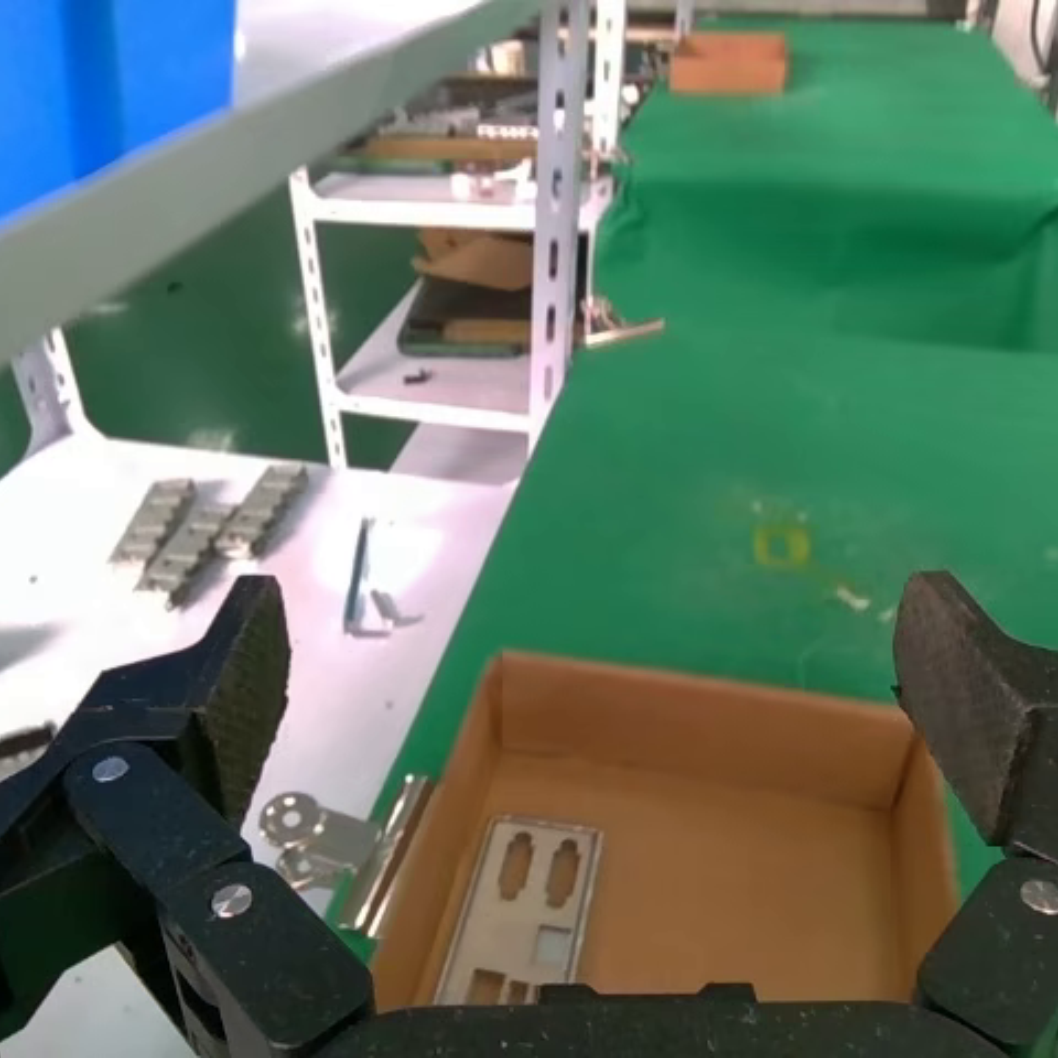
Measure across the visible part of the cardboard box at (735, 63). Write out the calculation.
True size ≈ 17.5 cm
Endpoints: (673, 63), (785, 63)
Apparent size = 785 - 673 = 112 px
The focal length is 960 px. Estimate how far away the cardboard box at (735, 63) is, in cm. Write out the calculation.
Distance from the camera = focal length * true size / apparent size = 960 * 17.5 / 112 = 150.0 cm
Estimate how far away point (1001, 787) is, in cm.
12.3
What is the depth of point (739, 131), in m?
1.318
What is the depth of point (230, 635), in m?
0.135
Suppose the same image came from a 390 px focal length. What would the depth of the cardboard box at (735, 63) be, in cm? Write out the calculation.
Distance from the camera = focal length * true size / apparent size = 390 * 17.5 / 112 = 60.9 cm
